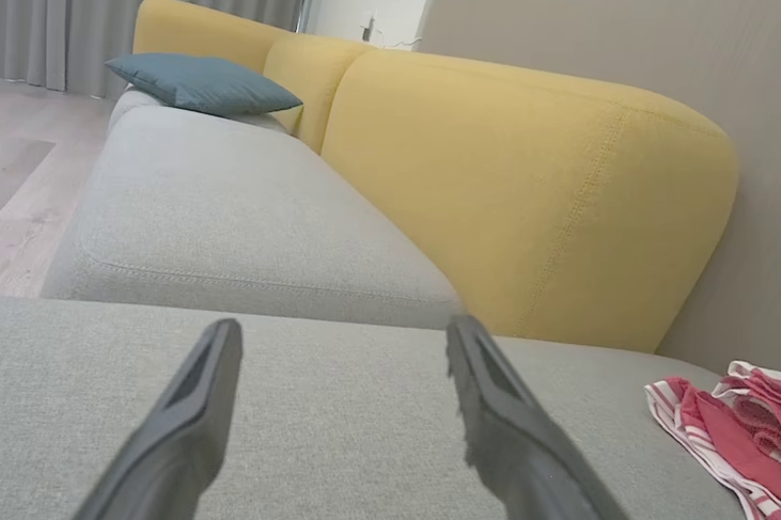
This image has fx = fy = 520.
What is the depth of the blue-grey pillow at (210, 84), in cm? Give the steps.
Actual span ≈ 66.0 cm
Endpoints: (106, 64), (301, 103)
Apparent span = √((301 - 106)² + (103 - 64)²) = 199 px
Depth = focal length · actual span / apparent span = 520 · 66.0 / 199 = 172.5 cm
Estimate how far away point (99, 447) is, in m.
0.282
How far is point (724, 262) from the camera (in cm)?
78.8
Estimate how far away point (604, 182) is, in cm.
67.2
